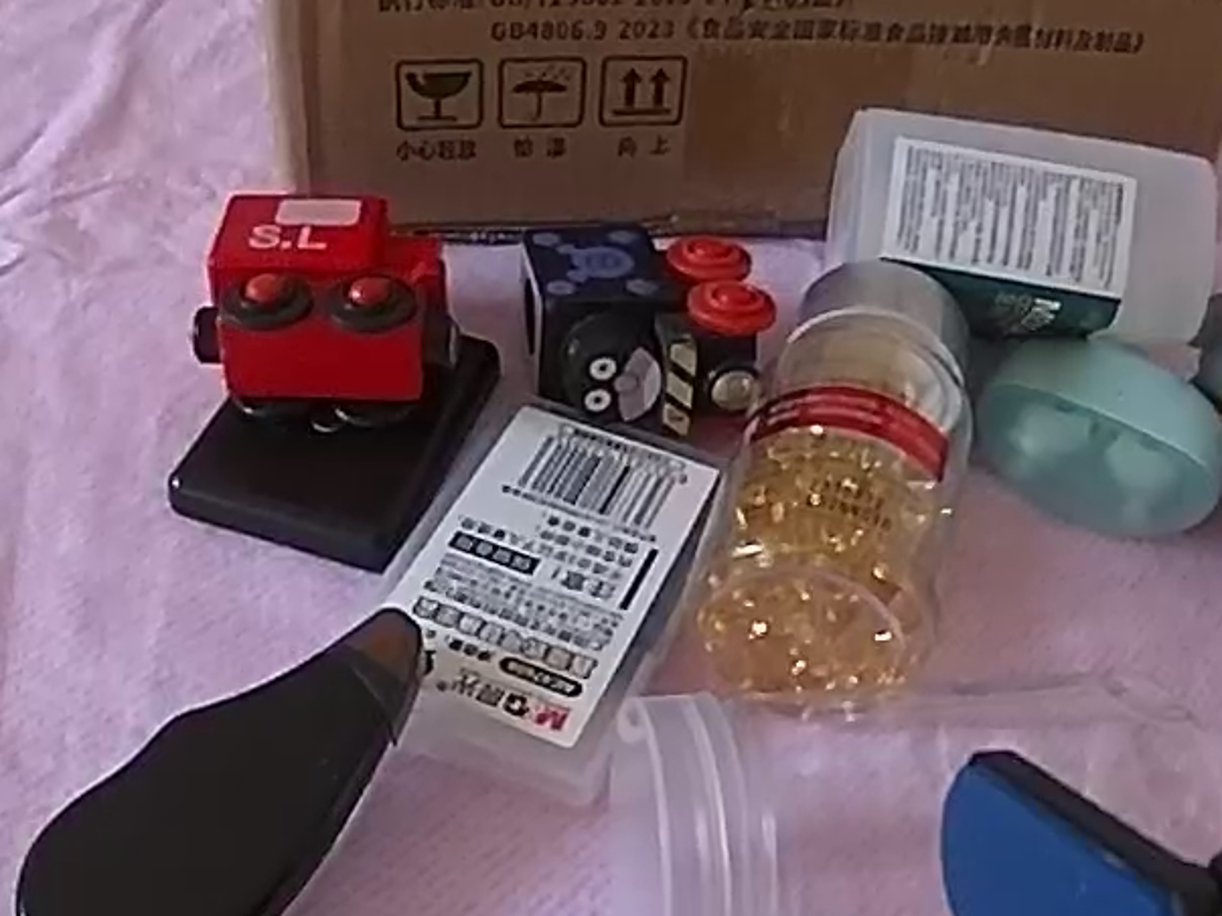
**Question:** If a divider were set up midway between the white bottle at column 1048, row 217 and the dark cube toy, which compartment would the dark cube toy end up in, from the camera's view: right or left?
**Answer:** Left.

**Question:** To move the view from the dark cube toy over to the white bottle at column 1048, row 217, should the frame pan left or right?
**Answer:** Right.

